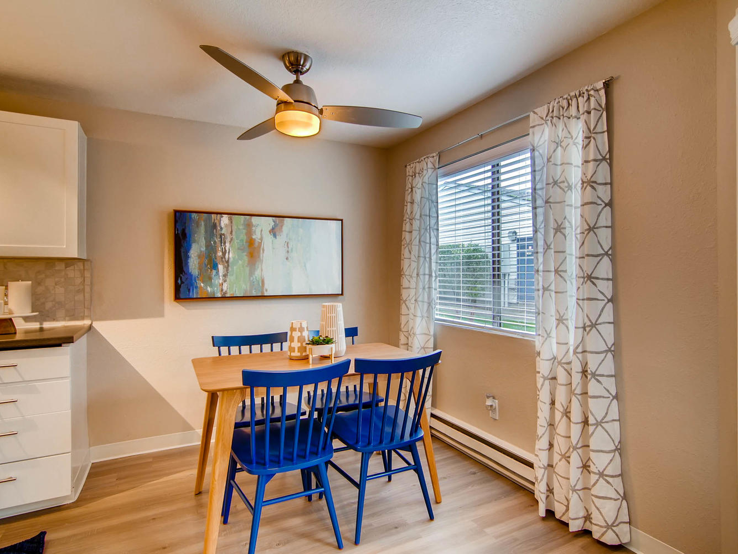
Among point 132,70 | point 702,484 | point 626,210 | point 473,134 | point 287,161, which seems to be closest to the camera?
point 702,484

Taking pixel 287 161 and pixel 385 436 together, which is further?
pixel 287 161

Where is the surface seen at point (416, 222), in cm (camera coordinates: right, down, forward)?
(40, -46, 343)

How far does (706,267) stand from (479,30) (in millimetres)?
1501

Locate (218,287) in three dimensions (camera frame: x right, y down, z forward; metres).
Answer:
(-1.20, 0.08, 3.26)

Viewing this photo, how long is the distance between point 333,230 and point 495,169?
1.54m

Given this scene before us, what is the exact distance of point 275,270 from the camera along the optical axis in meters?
3.47

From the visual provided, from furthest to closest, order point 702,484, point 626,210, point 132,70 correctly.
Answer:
1. point 132,70
2. point 626,210
3. point 702,484

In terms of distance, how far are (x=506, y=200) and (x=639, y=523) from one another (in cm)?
189

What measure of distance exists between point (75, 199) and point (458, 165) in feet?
8.62

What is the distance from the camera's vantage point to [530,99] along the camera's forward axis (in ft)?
8.14

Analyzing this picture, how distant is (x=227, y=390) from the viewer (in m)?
1.80

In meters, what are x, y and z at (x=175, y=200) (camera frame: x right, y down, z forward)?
(-1.49, -0.59, 3.18)

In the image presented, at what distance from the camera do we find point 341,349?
2.35m

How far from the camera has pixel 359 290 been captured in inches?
153

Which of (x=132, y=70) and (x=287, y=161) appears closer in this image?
(x=132, y=70)

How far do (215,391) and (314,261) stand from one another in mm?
1997

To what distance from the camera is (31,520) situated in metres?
2.23

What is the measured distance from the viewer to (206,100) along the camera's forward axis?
285 centimetres

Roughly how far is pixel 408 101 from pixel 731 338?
2295mm

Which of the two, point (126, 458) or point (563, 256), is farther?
point (126, 458)

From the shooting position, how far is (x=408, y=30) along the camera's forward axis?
2.04 m

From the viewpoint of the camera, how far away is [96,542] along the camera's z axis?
2.03 meters
